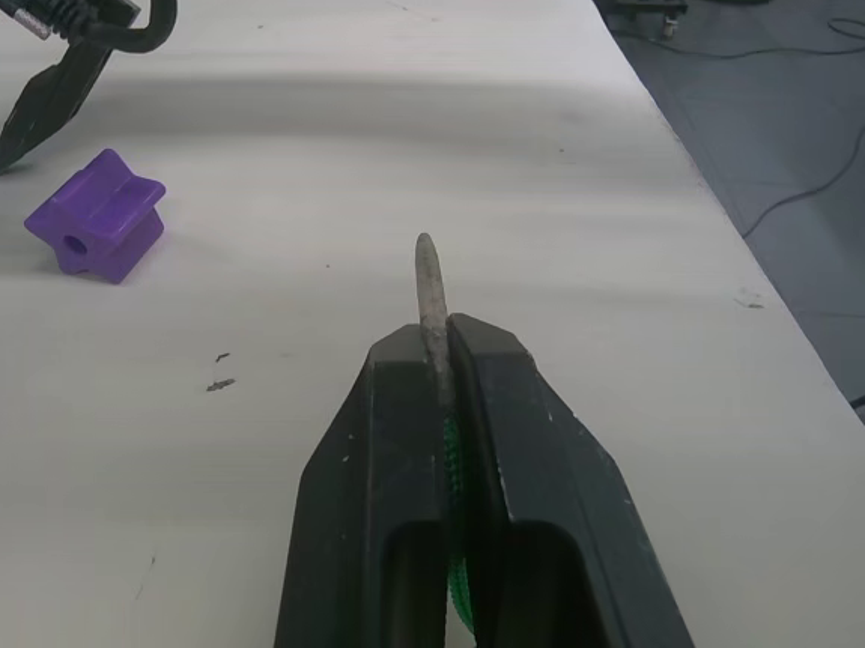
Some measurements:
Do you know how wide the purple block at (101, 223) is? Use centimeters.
Approximately 3.8 centimeters

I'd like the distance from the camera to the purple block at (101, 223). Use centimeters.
Approximately 18.1 centimeters

